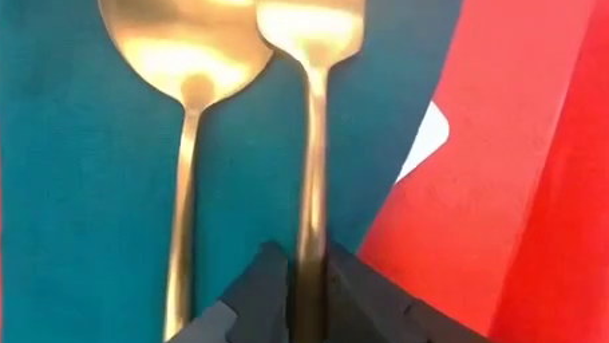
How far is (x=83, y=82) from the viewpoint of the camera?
0.127m

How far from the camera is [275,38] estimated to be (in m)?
0.118

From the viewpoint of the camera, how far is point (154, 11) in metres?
0.120

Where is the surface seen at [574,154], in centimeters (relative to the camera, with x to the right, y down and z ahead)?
(7.4, -0.4, 12.5)

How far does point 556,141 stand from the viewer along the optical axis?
12.8cm

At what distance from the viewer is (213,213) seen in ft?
0.378

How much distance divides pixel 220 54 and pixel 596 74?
102 millimetres

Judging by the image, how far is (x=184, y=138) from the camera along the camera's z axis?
0.125 m

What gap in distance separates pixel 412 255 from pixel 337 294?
0.043m

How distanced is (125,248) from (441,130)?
0.099 m

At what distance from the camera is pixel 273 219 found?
11.4 cm

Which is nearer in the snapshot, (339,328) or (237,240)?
(339,328)

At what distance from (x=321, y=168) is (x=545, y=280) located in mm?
70

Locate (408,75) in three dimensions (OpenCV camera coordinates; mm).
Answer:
(28, -26, 121)

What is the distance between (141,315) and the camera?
0.126 m

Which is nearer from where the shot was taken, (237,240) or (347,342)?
(347,342)

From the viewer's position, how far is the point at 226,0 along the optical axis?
0.383 ft

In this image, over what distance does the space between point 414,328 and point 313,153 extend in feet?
0.193

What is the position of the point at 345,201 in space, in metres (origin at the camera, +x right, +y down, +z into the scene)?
(0.011, 0.008, 0.117)

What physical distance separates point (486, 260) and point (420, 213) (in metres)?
0.024
